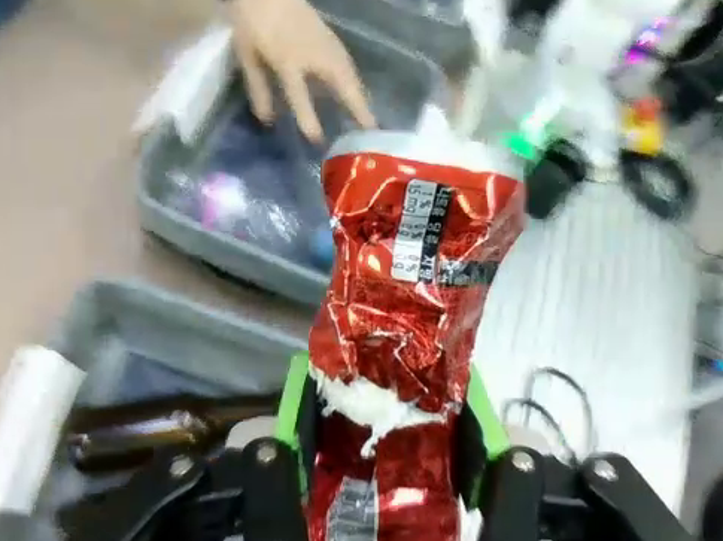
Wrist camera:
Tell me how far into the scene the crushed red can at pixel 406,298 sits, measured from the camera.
Roughly 117 mm.
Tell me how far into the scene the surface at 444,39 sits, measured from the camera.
Roughly 582 mm.
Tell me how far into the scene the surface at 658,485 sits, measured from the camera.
Roughly 637 mm.
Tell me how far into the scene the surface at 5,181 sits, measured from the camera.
Roughly 485 mm.
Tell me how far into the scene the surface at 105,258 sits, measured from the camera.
Roughly 481 mm.
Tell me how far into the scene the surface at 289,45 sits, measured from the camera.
Roughly 468 mm.
